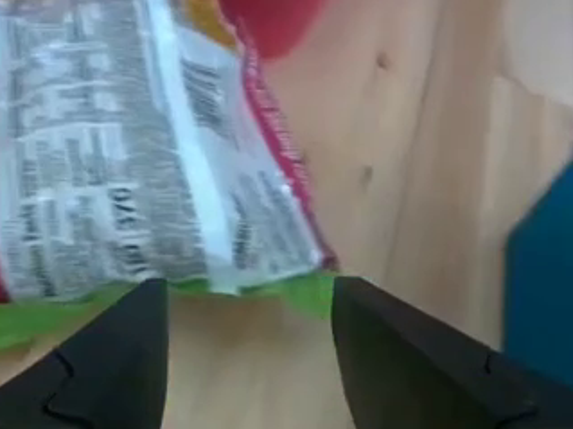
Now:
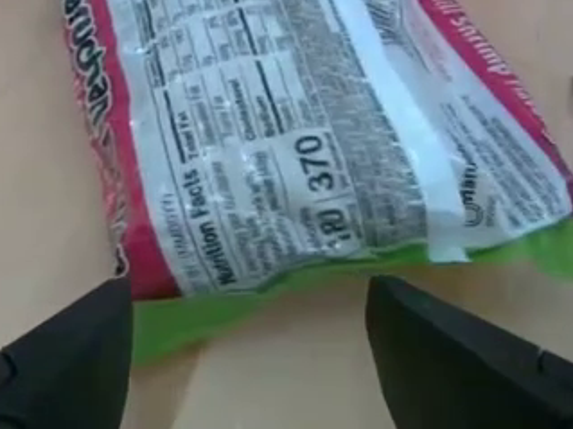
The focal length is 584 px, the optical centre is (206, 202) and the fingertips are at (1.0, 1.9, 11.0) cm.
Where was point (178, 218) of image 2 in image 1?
[14, 240]
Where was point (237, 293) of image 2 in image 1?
[55, 304]
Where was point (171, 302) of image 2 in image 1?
[2, 307]
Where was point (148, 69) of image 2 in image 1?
[10, 123]
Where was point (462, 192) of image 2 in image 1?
[235, 242]
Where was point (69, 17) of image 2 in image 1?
out of view
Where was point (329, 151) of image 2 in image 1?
[137, 201]
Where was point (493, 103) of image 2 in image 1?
[280, 179]
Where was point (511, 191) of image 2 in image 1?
[275, 245]
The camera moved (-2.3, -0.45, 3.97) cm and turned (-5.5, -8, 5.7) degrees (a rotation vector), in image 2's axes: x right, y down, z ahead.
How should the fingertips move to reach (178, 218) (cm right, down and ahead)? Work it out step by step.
Match in image 1: (14, 240)
Lens distortion: small
With the camera's turn undone = (14, 240) rotated by (5.5, 8, -5.7) degrees = (103, 198)
Disparity in x = 103 - 178 = -75 px
Pixels from centre = 103 - 206 = -103 px
Depth = (focal length * move right - pixels from centre * move ahead) / disparity = (584 * (-2.3) - (-103) * 3.97) / (-75) = (-1343.2 - (-408.91)) / (-75) = -934.29 / (-75) = 12.5 cm
Right of the camera = (x - centre x) * depth / focal length = (178 - 206) * 12.5 / 584 = -0.6 cm
Down from the camera = (y - centre y) * depth / focal length = (218 - 202) * 12.5 / 584 = 0.3 cm
Offset = (right, down, depth) - fingertips = (-0.6, 0.3, 12.5) - (1.0, 1.9, 11.0) = (-1.6, -1.6, 1.5) cm
Between the fingers? no
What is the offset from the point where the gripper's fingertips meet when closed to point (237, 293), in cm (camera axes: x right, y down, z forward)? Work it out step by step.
Match in image 1: (55, 304)
Lens distortion: small
With the camera's turn undone = (55, 304) rotated by (5.5, 8, -5.7) degrees = (148, 255)
Disparity in x = 148 - 237 = -89 px
Pixels from centre = 148 - 206 = -58 px
Depth = (focal length * move right - pixels from centre * move ahead) / disparity = (584 * (-2.3) - (-58) * 3.97) / (-89) = (-1343.2 - (-230.26)) / (-89) = -1112.94 / (-89) = 12.5 cm
Right of the camera = (x - centre x) * depth / focal length = (237 - 206) * 12.5 / 584 = 0.7 cm
Down from the camera = (y - centre y) * depth / focal length = (293 - 202) * 12.5 / 584 = 1.9 cm
Offset = (right, down, depth) - fingertips = (0.7, 1.9, 12.5) - (1.0, 1.9, 11.0) = (-0.3, 0.0, 1.5) cm
Between the fingers? maybe
